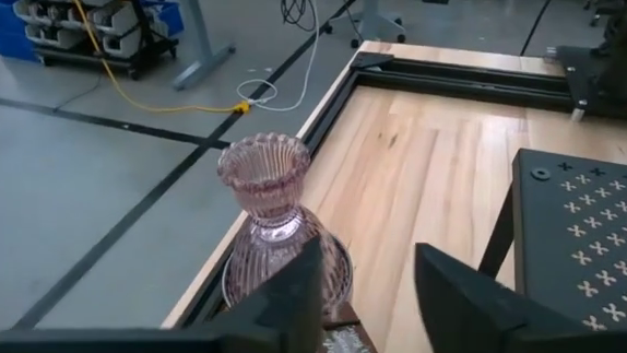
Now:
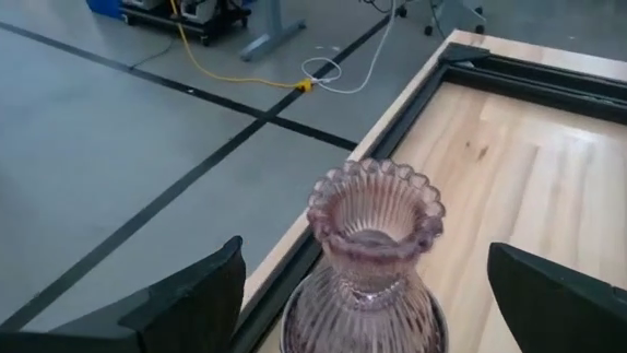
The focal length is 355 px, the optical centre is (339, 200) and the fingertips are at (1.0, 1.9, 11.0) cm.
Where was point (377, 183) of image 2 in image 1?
[267, 148]
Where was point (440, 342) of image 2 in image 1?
[346, 266]
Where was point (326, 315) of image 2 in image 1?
[250, 252]
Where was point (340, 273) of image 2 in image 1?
[250, 215]
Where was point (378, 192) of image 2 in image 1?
[269, 155]
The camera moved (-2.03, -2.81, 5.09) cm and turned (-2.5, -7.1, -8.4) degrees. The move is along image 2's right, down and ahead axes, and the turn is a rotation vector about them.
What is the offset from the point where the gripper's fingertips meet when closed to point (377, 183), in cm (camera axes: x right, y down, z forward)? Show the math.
Same point in image 1: (267, 148)
Lens distortion: small
Corrected for the turn = (267, 148) rotated by (2.5, 7.1, 8.4) degrees = (321, 126)
Disparity in y = 126 − 183 = -57 px
Pixels from centre = 126 − 200 = -74 px
Depth = (focal length × move down − pixels from centre × move ahead) / disparity = (355 × (-2.81) − (-74) × 5.09) / (-57) = (-997.55 − (-376.66)) / (-57) = -620.89 / (-57) = 10.9 cm
Right of the camera = (x − centre x) × depth / focal length = (377 − 339) × 10.9 / 355 = 1.2 cm
Down from the camera = (y − centre y) × depth / focal length = (183 − 200) × 10.9 / 355 = -0.5 cm
From the fingertips = (right, down, depth) − fingertips = (1.2, -0.5, 10.9) − (1.0, 1.9, 11.0) = (0.2, -2.4, -0.1) cm
Is that point where the fingertips would close? no
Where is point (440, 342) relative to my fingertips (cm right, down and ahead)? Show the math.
Same point in image 1: (346, 266)
Lens distortion: small
Corrected for the turn = (346, 266) rotated by (2.5, 7.1, 8.4) degrees = (381, 254)
Disparity in y = 254 − 342 = -88 px
Pixels from centre = 254 − 200 = 54 px
Depth = (focal length × move down − pixels from centre × move ahead) / disparity = (355 × (-2.81) − 54 × 5.09) / (-88) = (-997.55 − 274.86) / (-88) = -1272.41 / (-88) = 14.5 cm
Right of the camera = (x − centre x) × depth / focal length = (440 − 339) × 14.5 / 355 = 4.1 cm
Down from the camera = (y − centre y) × depth / focal length = (342 − 200) × 14.5 / 355 = 5.8 cm
From the fingertips = (right, down, depth) − fingertips = (4.1, 5.8, 14.5) − (1.0, 1.9, 11.0) = (3.1, 3.9, 3.5) cm
Is that point where the fingertips would close? no
